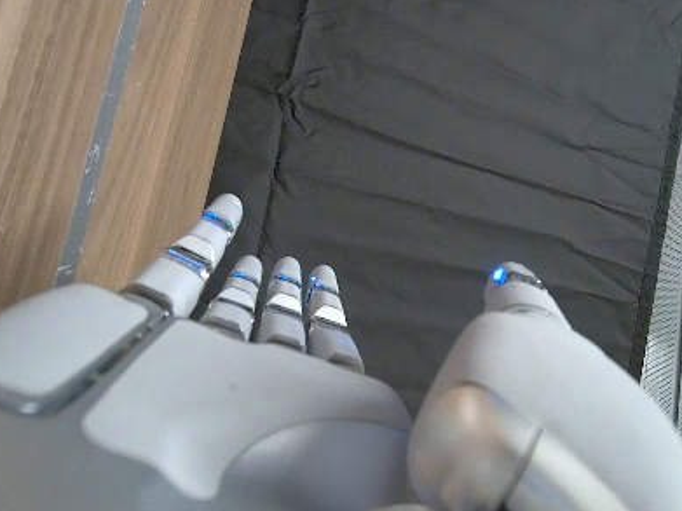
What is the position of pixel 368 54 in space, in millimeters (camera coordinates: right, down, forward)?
(48, -307, 633)

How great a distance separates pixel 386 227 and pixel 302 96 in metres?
0.230

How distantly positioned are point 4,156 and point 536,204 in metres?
0.731

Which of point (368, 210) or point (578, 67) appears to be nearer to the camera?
point (368, 210)

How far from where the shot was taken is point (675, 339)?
1.340m

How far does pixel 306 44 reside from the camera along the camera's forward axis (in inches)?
23.77

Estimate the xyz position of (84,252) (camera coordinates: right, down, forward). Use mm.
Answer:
(-146, -2, 228)

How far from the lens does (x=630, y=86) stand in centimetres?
73.7

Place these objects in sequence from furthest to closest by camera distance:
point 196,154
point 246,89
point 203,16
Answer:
point 246,89, point 196,154, point 203,16

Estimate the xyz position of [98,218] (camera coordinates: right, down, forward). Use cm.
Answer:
(-14.3, -2.0, 23.5)

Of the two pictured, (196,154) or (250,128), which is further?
(250,128)

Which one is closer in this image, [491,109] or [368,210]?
[368,210]

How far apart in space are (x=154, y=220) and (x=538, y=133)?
2.193 ft

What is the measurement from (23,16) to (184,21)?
169mm

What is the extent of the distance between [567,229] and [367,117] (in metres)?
0.423

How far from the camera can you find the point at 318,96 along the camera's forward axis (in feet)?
1.989

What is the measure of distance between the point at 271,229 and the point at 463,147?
35.8 centimetres

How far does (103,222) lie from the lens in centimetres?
24.3

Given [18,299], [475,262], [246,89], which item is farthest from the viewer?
[475,262]

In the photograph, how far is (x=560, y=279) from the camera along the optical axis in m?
0.703

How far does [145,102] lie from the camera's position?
0.264 m

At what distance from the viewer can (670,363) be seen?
4.402 ft

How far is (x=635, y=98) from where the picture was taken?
0.737 meters
